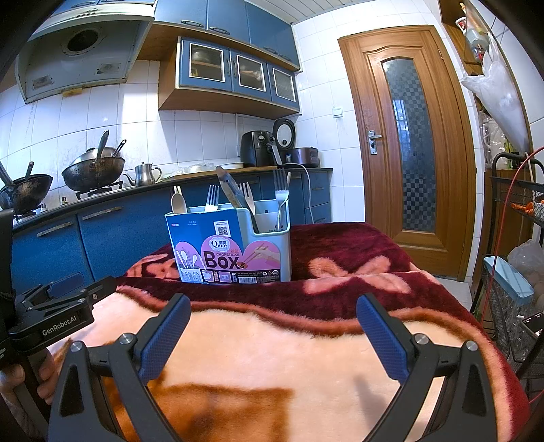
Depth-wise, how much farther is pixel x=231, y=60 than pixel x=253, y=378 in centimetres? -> 85.2
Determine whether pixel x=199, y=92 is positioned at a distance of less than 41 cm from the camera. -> no
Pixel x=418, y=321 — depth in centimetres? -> 15.7
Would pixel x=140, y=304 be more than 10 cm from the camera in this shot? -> yes
